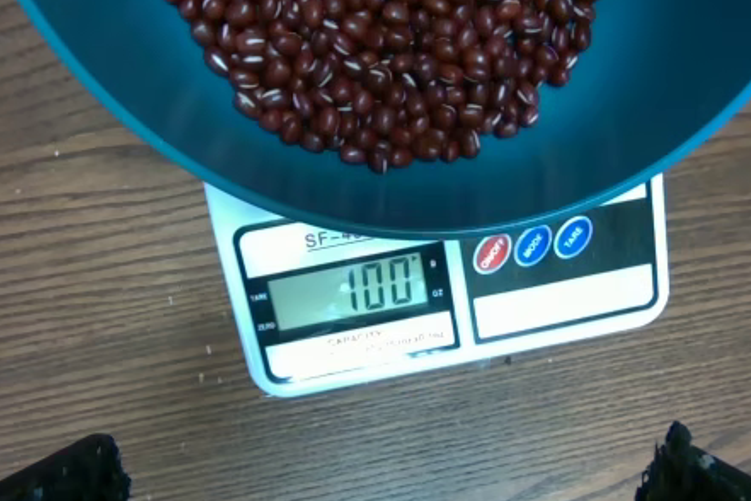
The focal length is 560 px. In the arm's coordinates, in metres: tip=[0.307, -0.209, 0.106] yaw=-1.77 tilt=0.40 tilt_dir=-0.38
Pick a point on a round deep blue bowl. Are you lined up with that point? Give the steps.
Round deep blue bowl: pixel (668, 120)
Going straight down, the gripper lands at: (373, 350)
Offset right in the image ≈ 0.060 m
Offset up in the image ≈ 0.065 m
Image right, in the arm's axes = (cos(yaw), sin(yaw)) = (cos(-1.77), sin(-1.77)) = (-0.198, -0.980)
Image up, in the arm's axes = (-sin(yaw), cos(yaw)) = (0.980, -0.198)
Move = offset right * image right + offset up * image up = 0.060 * (-0.198, -0.980) + 0.065 * (0.980, -0.198) = (0.052, -0.072) m
Goal = tip + move = (0.307, -0.209) + (0.052, -0.072) = (0.359, -0.281) m
Distance to move = sqrt(0.052^2 + (-0.072)^2) = 0.089 m
Lined up (within 0.02 m)? 0.089 >= 0.02, so no
